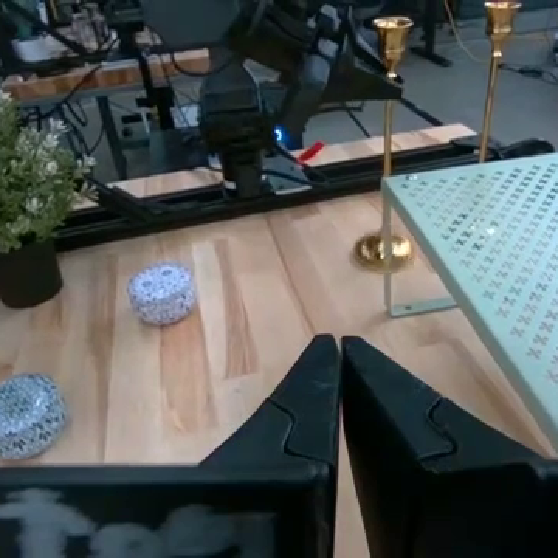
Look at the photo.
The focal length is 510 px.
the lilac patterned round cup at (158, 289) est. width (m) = 0.060
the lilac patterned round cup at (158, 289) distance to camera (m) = 0.482
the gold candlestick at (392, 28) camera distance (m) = 0.410
